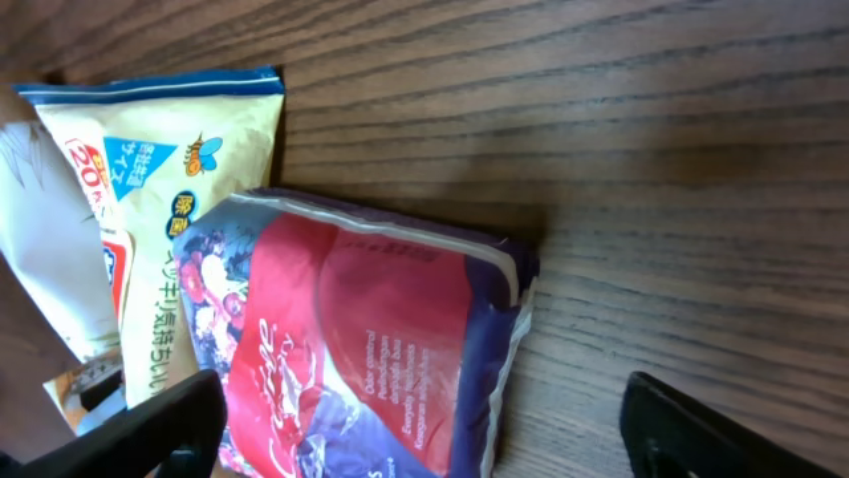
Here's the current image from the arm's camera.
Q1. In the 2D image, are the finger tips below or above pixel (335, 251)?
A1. below

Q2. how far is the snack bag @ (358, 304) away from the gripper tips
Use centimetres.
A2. approximately 3.5 centimetres

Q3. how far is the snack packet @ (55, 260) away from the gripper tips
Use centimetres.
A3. approximately 24.5 centimetres

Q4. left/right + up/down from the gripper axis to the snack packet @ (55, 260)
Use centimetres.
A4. left: 20.2 centimetres; down: 3.8 centimetres

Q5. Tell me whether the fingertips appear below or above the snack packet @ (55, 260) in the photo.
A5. below

